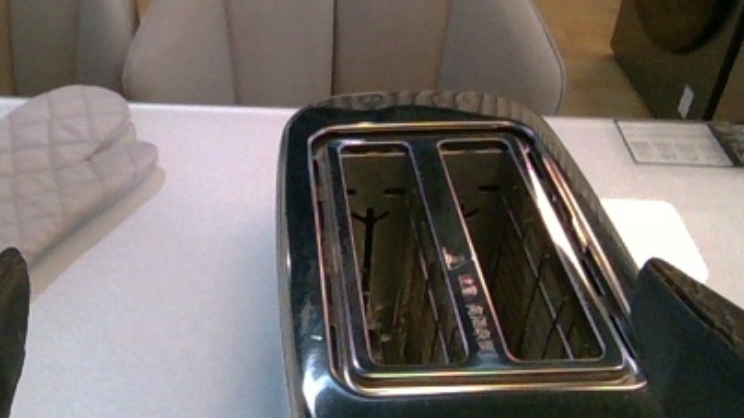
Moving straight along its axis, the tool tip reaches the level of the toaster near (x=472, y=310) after 14.3 centimeters.
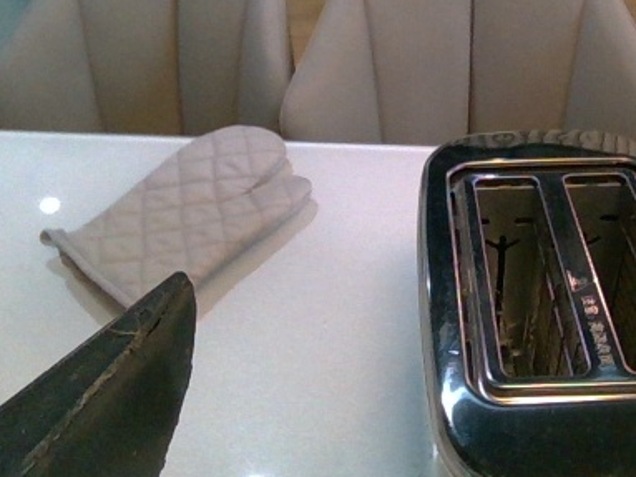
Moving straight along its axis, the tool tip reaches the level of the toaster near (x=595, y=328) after 14.4 centimeters.
